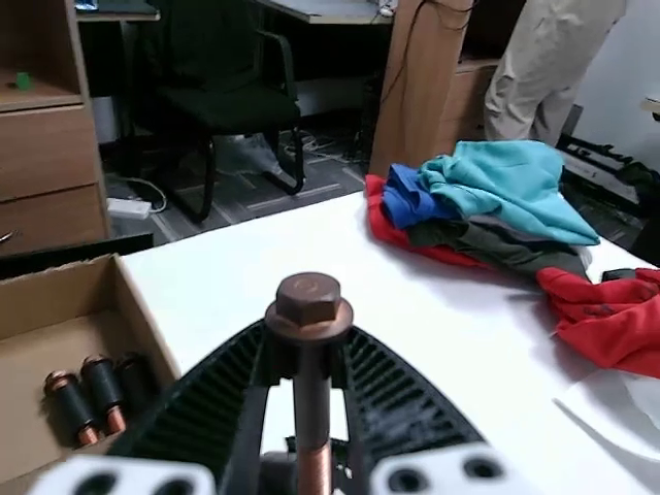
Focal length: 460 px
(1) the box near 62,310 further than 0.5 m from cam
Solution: no
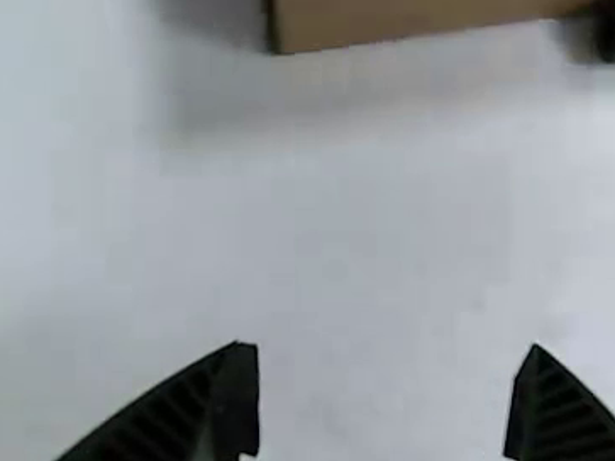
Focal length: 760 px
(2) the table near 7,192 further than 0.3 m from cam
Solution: no
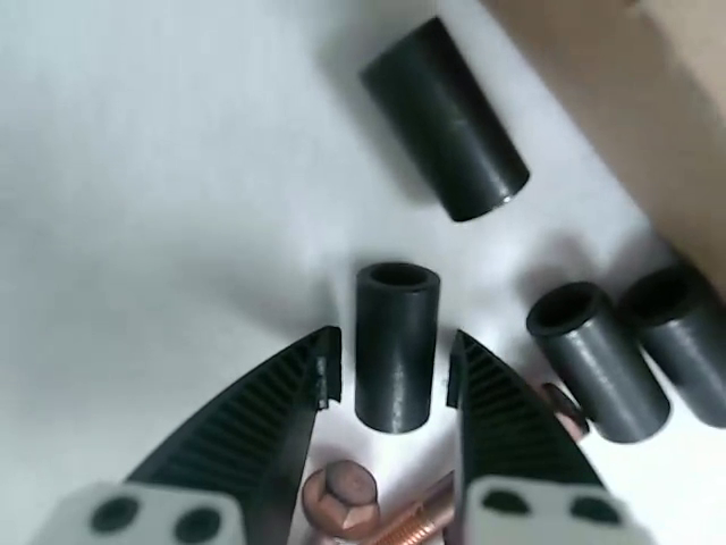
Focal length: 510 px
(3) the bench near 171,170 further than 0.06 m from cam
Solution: yes
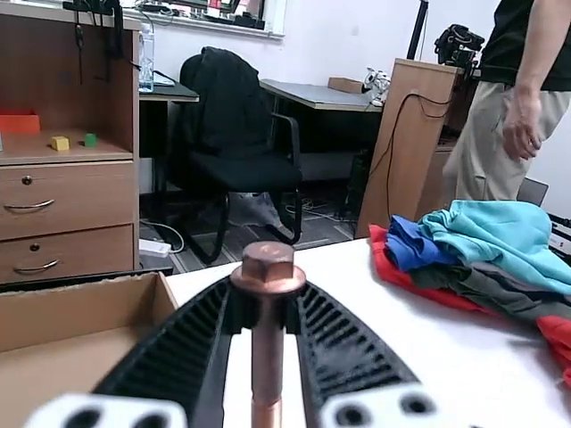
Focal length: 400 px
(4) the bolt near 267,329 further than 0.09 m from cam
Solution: yes
